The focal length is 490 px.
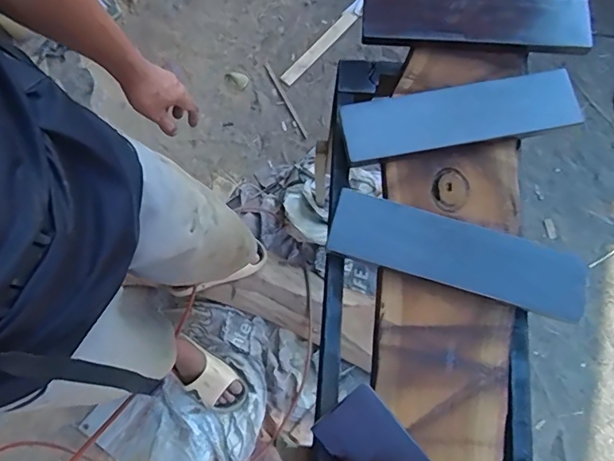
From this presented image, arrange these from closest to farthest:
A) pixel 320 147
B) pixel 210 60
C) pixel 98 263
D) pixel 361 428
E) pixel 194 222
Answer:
pixel 98 263, pixel 361 428, pixel 194 222, pixel 320 147, pixel 210 60

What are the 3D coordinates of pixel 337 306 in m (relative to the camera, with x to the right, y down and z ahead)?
(0.038, 0.092, 0.599)

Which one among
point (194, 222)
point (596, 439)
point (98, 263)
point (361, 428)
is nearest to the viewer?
point (98, 263)

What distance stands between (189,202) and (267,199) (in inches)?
29.70

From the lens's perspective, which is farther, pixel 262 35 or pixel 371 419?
pixel 262 35

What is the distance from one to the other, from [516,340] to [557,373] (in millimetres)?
829

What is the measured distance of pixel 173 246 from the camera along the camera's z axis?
680 mm

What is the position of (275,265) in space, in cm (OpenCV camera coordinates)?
(-8.7, 9.7, 135.4)

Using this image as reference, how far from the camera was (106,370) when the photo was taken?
20.29 inches

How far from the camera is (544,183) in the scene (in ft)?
4.648

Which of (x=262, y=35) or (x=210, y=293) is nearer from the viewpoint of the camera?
(x=210, y=293)

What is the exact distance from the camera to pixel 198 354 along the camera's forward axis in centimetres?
127.5

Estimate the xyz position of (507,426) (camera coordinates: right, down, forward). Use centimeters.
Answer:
(22.9, 22.4, 55.8)

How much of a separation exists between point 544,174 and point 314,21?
86.0 cm

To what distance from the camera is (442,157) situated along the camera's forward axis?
2.065 ft

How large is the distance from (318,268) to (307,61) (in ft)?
2.226

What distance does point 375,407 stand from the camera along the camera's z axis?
21.29 inches

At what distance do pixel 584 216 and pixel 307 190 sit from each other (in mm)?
795

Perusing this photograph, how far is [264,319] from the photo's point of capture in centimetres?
133.7

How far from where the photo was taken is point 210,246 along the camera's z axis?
0.731m

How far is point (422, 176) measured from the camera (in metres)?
0.627

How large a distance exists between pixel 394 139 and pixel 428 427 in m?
0.347

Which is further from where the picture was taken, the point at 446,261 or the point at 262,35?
the point at 262,35
